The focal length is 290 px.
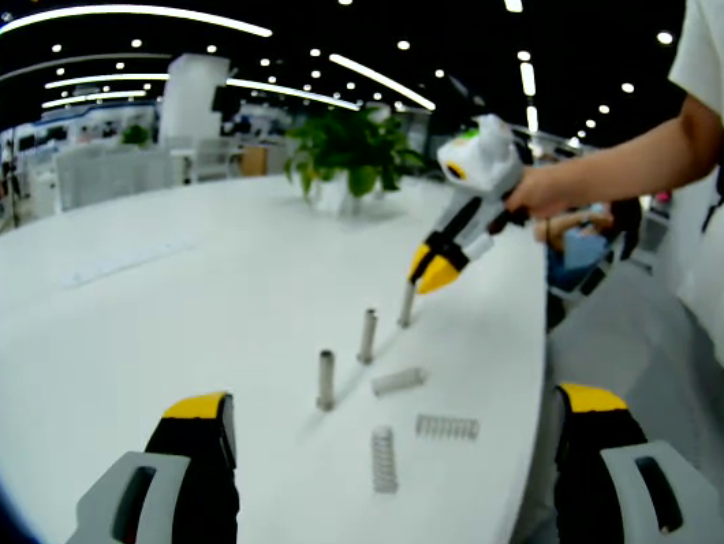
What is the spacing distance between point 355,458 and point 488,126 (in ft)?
1.03

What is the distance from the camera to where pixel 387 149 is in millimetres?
700

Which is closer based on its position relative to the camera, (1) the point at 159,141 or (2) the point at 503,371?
(2) the point at 503,371

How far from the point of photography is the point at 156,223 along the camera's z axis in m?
0.55

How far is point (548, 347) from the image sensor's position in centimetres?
33.7

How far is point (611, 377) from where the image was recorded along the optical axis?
19.1cm

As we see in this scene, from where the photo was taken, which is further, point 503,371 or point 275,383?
point 503,371

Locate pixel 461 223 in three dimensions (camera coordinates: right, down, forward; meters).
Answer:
(0.115, -0.057, 0.322)

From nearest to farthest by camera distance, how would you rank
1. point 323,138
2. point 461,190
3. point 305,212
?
1. point 461,190
2. point 323,138
3. point 305,212

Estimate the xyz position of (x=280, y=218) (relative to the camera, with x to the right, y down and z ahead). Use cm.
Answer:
(-20.1, -13.0, 68.6)

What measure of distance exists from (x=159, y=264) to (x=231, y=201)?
1.465 ft

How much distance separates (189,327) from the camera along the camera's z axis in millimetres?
281

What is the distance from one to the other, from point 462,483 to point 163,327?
1.073 feet

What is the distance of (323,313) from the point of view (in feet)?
1.16

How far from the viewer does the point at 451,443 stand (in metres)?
0.20

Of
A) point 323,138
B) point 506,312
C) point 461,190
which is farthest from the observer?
point 323,138

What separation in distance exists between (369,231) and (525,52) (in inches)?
164.48

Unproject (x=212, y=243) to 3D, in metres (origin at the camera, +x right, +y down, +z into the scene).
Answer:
(-0.282, -0.049, 0.492)

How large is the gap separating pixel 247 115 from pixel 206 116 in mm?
894

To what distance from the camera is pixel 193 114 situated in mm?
4080

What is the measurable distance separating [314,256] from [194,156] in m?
2.94

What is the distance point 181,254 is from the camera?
1.416ft

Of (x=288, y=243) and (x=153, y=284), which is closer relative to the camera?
(x=153, y=284)
